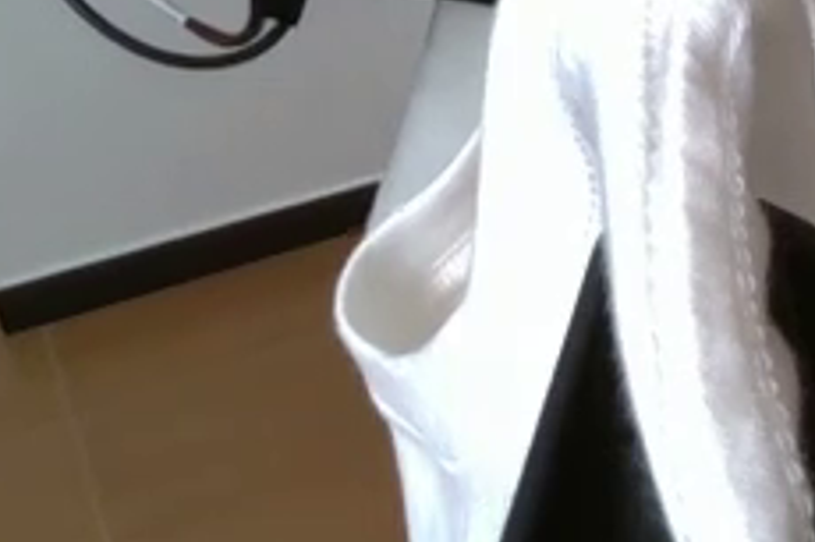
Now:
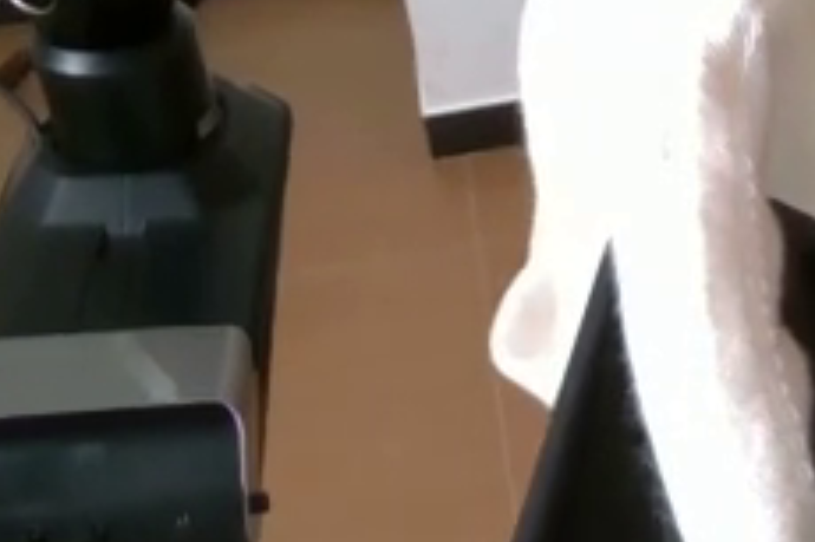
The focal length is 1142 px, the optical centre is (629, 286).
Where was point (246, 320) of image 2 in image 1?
out of view
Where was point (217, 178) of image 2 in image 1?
out of view
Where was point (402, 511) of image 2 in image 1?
out of view
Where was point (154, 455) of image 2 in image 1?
out of view
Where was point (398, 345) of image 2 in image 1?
out of view
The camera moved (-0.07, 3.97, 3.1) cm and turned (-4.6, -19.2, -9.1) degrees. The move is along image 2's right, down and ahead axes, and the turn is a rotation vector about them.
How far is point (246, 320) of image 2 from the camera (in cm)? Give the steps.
Match in image 1: out of view, so can't triangulate
Depth ≈ 55.2 cm
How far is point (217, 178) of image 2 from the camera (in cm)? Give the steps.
Match in image 1: out of view, so can't triangulate
Depth ≈ 61.9 cm
